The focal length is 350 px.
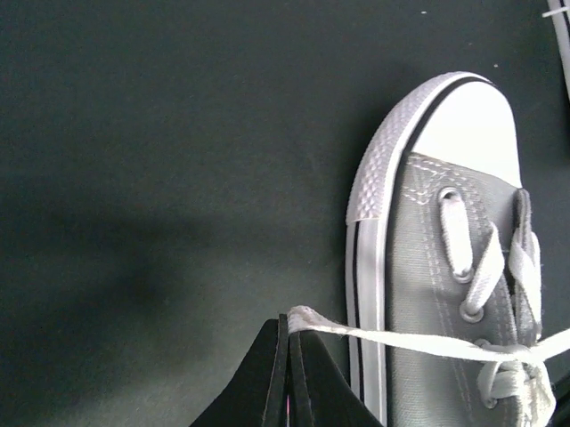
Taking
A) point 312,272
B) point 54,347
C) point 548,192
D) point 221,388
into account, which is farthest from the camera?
point 548,192

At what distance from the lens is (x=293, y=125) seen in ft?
0.52

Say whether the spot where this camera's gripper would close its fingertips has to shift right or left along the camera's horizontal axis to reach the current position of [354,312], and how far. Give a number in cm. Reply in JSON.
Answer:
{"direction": "right", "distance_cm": 3.0}

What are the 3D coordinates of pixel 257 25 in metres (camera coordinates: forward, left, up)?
(0.154, 0.012, 0.084)

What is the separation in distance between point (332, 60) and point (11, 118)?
0.14 metres

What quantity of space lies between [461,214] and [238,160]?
96 mm

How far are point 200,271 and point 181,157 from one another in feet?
0.14

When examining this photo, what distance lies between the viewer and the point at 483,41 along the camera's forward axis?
0.804ft

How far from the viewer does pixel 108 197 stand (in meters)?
0.12

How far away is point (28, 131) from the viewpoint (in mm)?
109

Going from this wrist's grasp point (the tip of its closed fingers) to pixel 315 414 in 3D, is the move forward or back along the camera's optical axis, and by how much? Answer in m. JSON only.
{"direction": "back", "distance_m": 0.045}

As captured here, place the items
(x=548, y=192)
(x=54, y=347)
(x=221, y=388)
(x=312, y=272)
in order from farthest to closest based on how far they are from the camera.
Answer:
(x=548, y=192), (x=312, y=272), (x=221, y=388), (x=54, y=347)

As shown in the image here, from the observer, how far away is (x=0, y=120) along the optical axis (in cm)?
10.6

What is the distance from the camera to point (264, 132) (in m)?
0.15

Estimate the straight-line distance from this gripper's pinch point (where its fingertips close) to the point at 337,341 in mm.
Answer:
76

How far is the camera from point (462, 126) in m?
0.16

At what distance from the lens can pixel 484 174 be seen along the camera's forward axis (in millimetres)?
158

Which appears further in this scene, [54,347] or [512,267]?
[512,267]

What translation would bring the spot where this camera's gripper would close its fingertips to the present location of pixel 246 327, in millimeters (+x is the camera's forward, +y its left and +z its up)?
(46, 17, -12)

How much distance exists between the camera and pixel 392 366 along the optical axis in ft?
0.47

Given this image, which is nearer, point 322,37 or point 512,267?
point 512,267

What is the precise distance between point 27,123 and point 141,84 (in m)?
0.04

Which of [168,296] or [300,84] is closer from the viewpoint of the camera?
[168,296]

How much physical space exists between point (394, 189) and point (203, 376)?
0.11 meters

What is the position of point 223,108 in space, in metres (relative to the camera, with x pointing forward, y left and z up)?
(0.143, 0.025, 0.044)

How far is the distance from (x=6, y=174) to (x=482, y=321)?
0.588 feet

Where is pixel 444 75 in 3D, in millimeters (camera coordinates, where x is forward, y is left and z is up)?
(166, -76, 67)
